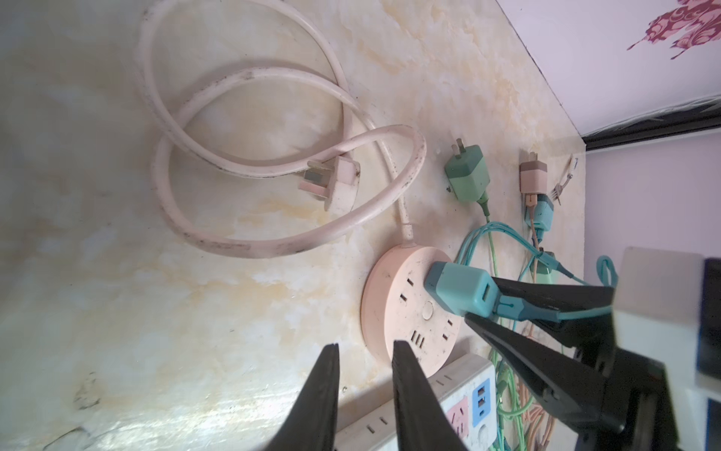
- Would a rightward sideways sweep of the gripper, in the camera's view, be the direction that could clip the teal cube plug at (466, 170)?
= yes
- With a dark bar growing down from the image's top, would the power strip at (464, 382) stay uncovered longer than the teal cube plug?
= yes
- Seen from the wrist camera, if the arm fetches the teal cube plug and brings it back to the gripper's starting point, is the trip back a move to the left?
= yes
